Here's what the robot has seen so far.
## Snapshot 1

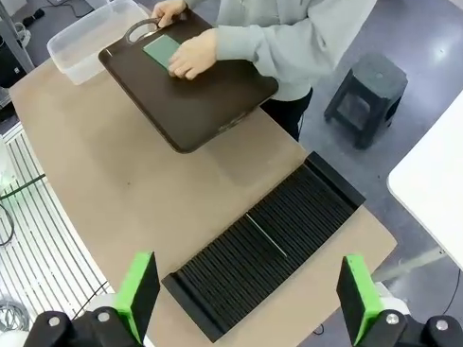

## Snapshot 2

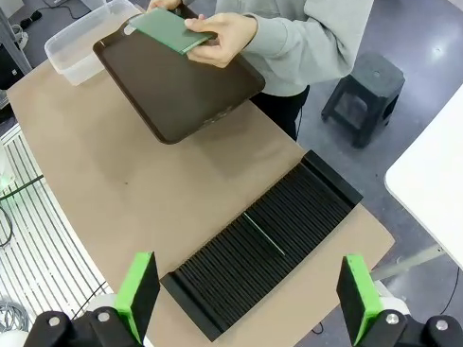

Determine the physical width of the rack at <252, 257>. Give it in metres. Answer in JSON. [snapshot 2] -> {"result_m": 0.176}
